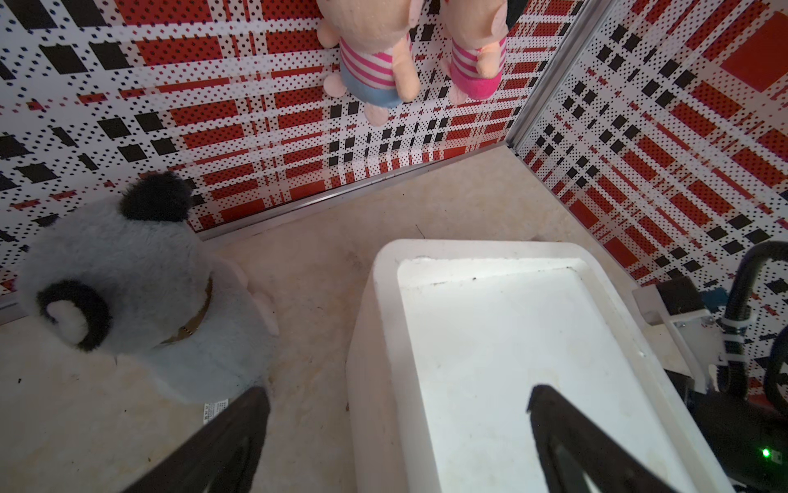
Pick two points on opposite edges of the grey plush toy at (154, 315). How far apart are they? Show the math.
Physical span ≈ 21.2 cm
Edges: (78, 209), (216, 401)
Span in pixels = √((216 - 78)² + (401 - 209)²) = 236 px
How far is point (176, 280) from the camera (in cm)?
22.0
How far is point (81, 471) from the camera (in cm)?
28.3
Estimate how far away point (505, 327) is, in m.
0.185
